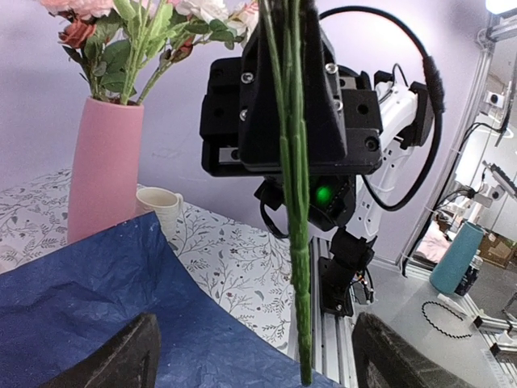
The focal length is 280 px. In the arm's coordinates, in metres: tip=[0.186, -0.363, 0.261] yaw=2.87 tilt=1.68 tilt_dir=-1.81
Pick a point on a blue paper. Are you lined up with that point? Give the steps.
Blue paper: at (65, 302)
Spot straight below the gripper: (256, 329)
Gap right in the picture ≈ -0.201 m
Gap up in the picture ≈ 0.154 m
Picture right, in the arm's axes = (cos(yaw), sin(yaw)) = (cos(2.87), sin(2.87)) = (-0.963, 0.268)
Picture up, in the arm's axes = (-sin(yaw), cos(yaw)) = (-0.268, -0.963)
Move = gap right × picture right + gap up × picture up = -0.201 × (-0.963, 0.268) + 0.154 × (-0.268, -0.963) = (0.152, -0.202) m
New position = tip + move = (0.186, -0.363) + (0.152, -0.202) = (0.338, -0.565) m
Distance to move = √(0.152² + (-0.202)²) = 0.253 m
Lined up (within 0.02 m)? 0.253 ≥ 0.02, so no
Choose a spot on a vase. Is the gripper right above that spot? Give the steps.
Vase: at (105, 170)
Spot straight below the gripper: (256, 329)
Gap right in the picture ≈ -0.196 m
Gap up in the picture ≈ 0.255 m
Picture right, in the arm's axes = (cos(yaw), sin(yaw)) = (cos(2.87), sin(2.87)) = (-0.963, 0.268)
Picture up, in the arm's axes = (-sin(yaw), cos(yaw)) = (-0.268, -0.963)
Move = gap right × picture right + gap up × picture up = -0.196 × (-0.963, 0.268) + 0.255 × (-0.268, -0.963) = (0.120, -0.298) m
New position = tip + move = (0.186, -0.363) + (0.120, -0.298) = (0.306, -0.661) m
Distance to move = √(0.120² + (-0.298)²) = 0.321 m
Lined up (within 0.02 m)? 0.321 ≥ 0.02, so no
